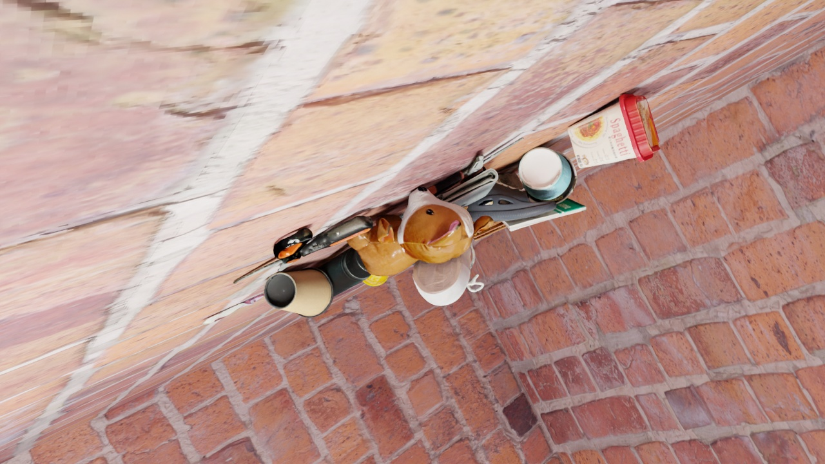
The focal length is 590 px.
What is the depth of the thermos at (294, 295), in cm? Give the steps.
Edge pixels: (263, 292), (333, 292)
Actual size across the line of sight ≈ 12.3 cm
Apparent size = 333 − 263 = 70 px
Depth = focal length × actual size / apparent size = 590 × 12.3 / 70 = 103.7 cm
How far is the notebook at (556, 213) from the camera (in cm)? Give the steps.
Edge pixels: (505, 224), (580, 203)
Actual size across the line of sight ≈ 15.9 cm
Apparent size = √((580 − 505)² + (224 − 203)²) = 78 px
Depth = focal length × actual size / apparent size = 590 × 15.9 / 78 = 120.3 cm
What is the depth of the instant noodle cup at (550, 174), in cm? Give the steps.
Edge pixels: (518, 174), (576, 174)
Actual size across the line of sight ≈ 11.0 cm
Apparent size = 576 − 518 = 58 px
Depth = focal length × actual size / apparent size = 590 × 11.0 / 58 = 111.9 cm
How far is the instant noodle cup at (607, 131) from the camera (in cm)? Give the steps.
Edge pixels: (571, 145), (654, 121)
Actual size across the line of sight ≈ 14.8 cm
Apparent size = √((654 − 571)² + (145 − 121)²) = 86 px
Depth = focal length × actual size / apparent size = 590 × 14.8 / 86 = 101.5 cm
